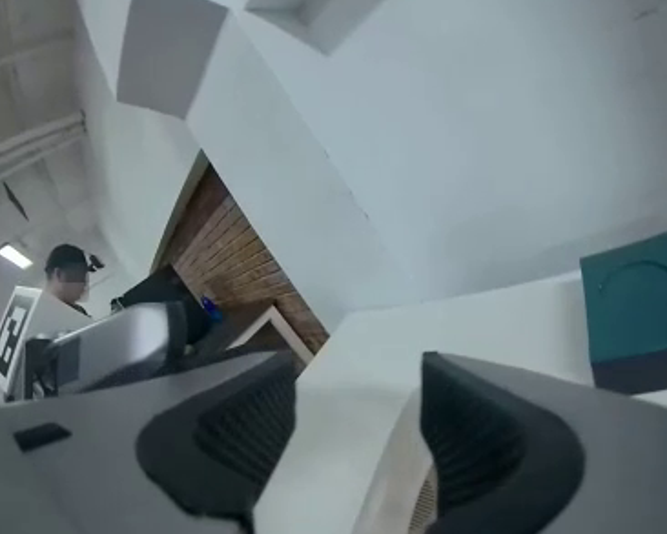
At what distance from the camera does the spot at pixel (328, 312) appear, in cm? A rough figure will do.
Looks like 77 centimetres.

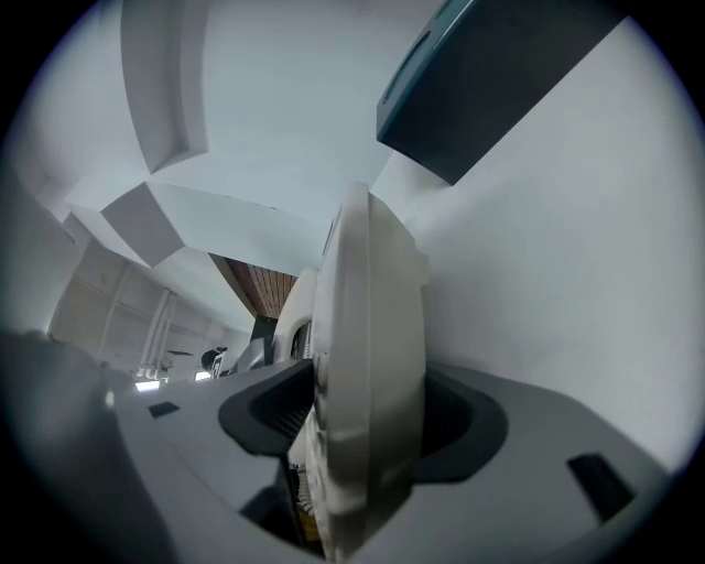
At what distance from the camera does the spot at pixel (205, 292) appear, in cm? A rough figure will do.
Looks like 133 centimetres.

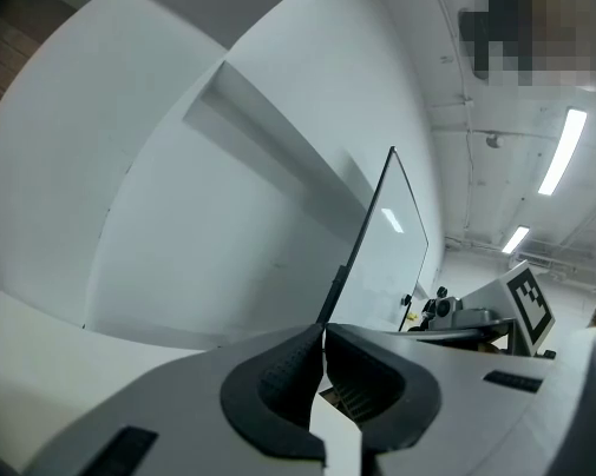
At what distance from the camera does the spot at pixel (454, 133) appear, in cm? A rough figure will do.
Looks like 134 centimetres.

